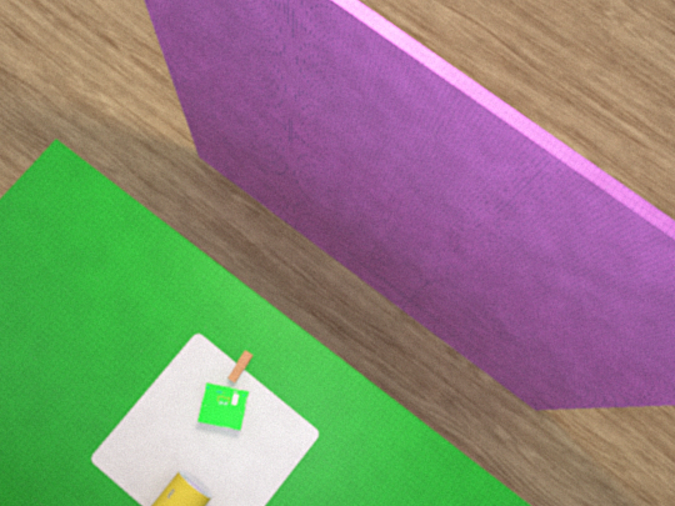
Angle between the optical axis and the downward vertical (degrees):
15°
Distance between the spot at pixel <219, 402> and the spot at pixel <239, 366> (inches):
3 inches
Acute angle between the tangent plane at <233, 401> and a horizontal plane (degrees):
0°
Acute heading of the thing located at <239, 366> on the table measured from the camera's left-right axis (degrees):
59°
